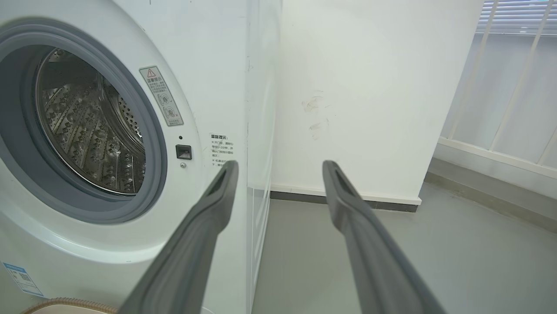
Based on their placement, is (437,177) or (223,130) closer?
(223,130)

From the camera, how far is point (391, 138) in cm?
89.4

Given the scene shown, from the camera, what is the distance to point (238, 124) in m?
0.281

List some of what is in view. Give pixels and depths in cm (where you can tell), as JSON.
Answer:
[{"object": "plain white wall", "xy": [370, 87], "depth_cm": 83.4}, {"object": "blind", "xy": [518, 17]}, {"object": "window", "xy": [500, 100]}]

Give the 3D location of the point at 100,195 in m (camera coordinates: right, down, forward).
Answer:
(-0.393, 0.090, 0.462)

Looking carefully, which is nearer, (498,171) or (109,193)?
(109,193)

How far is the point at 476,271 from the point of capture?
702 millimetres

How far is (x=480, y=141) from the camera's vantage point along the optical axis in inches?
47.35

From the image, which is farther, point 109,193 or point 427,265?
point 427,265

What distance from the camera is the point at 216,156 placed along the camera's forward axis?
0.301 m

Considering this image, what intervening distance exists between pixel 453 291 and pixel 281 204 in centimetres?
68.6

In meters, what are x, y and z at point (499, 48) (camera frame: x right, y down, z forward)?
(1.164, -0.554, 1.049)

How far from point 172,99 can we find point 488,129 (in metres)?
1.594

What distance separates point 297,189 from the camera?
3.383 feet

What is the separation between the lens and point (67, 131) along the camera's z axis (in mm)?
549

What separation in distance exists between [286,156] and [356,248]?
0.910 m

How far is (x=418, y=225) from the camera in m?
0.918

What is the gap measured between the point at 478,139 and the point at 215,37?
1577mm
